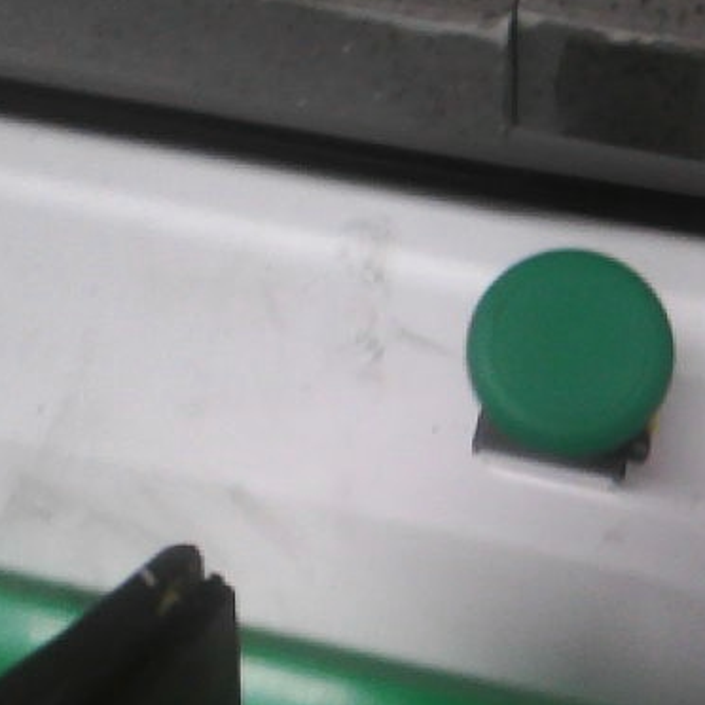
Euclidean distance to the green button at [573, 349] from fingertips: 0.06 metres.
